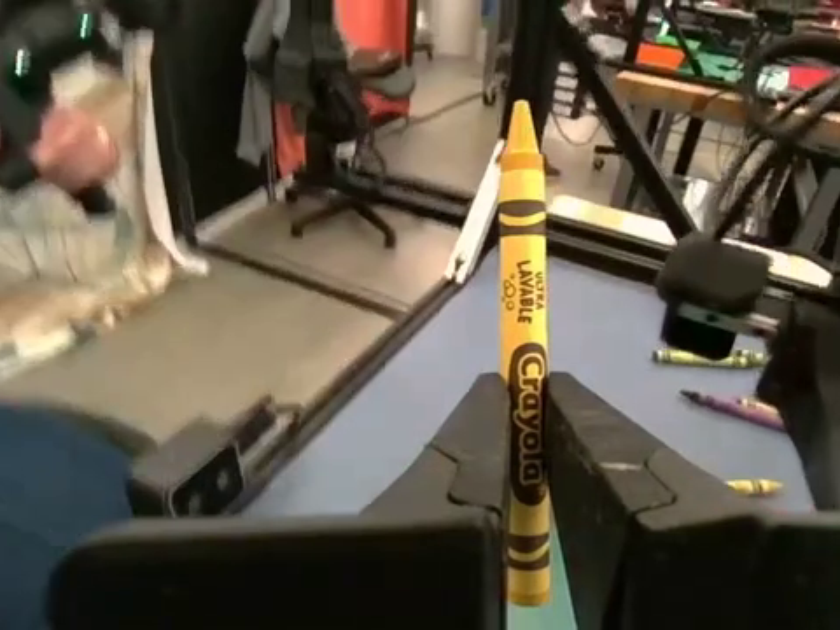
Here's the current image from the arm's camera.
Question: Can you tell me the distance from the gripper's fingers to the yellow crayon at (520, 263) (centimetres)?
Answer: 2.9 cm

